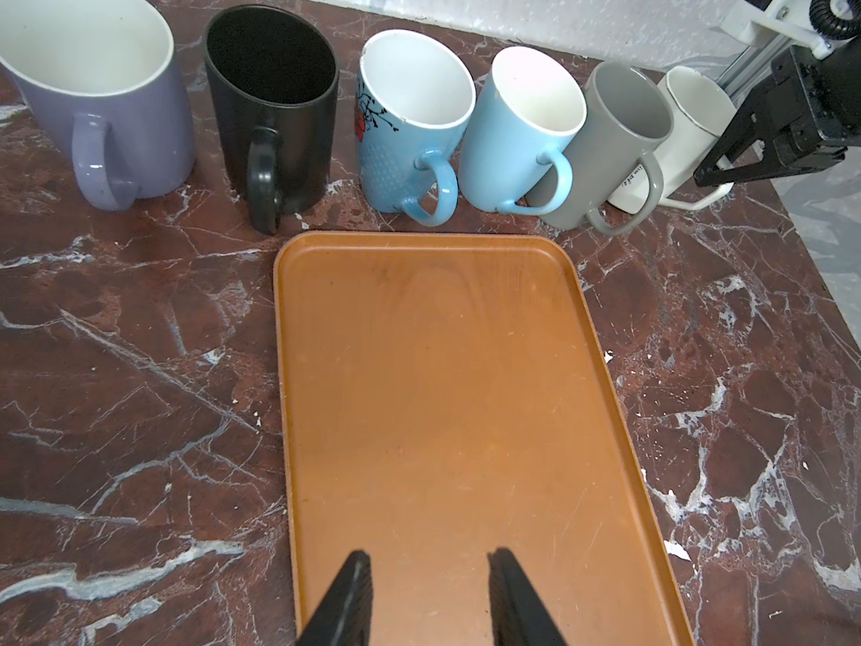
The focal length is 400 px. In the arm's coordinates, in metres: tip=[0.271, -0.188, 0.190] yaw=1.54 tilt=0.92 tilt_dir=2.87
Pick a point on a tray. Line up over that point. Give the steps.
Tray: at (449, 393)
Where the gripper would land: (341, 550)
Error right in the picture ≈ 0.074 m
Error up in the picture ≈ 0.102 m
Picture right, in the arm's axes = (cos(yaw), sin(yaw)) = (cos(1.54), sin(1.54)) = (0.031, 1.000)
Picture up, in the arm's axes = (-sin(yaw), cos(yaw)) = (-1.000, 0.031)
Move = error right · picture right + error up · picture up = 0.074 · (0.031, 1.000) + 0.102 · (-1.000, 0.031) = (-0.100, 0.077) m
Target = tip + move = (0.271, -0.188) + (-0.100, 0.077) = (0.171, -0.111) m
Distance to move = √((-0.100)² + 0.077²) = 0.126 m
Already lined up (within 0.02 m)? 0.126 ≥ 0.02, so no
